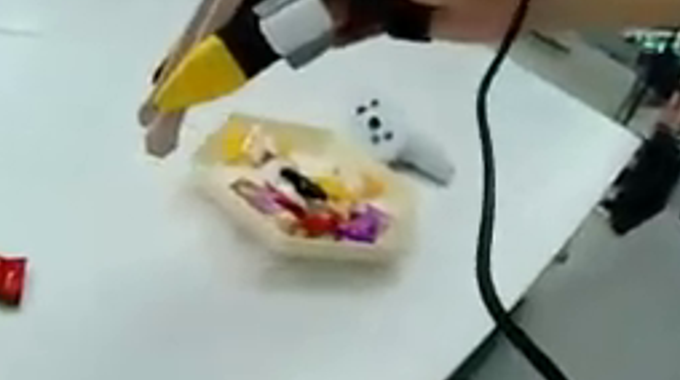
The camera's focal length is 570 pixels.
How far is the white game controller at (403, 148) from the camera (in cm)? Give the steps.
Physical size ≈ 13.8 cm
Opposite edges: (357, 111), (447, 183)
Size in the image = √((447 - 357)² + (183 - 111)²) = 115 px
Depth = focal length × physical size / size in the image = 570 × 13.8 / 115 = 68.4 cm
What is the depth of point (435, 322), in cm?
43.1
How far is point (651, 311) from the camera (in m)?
0.377
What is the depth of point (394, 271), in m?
0.475
